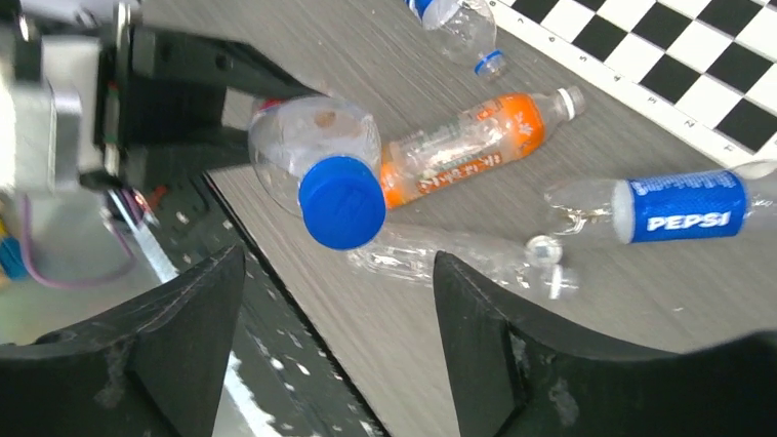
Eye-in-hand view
Input: If this photo were mirrored by mistake, on which side of the round blue cap near x=340, y=195 would the blue-labelled bottle near x=711, y=204 appear, left or right?
Output: left
Input: Making a collage where they overlap and the real depth order is kept, which of the blue-labelled bottle near x=711, y=204 or the round blue cap near x=340, y=195 goes in front?
Output: the round blue cap
Input: If the robot grabbed the blue-labelled bottle near x=711, y=204 when it meant to grab the round blue cap near x=340, y=195, did it err to the right or left?
Output: right
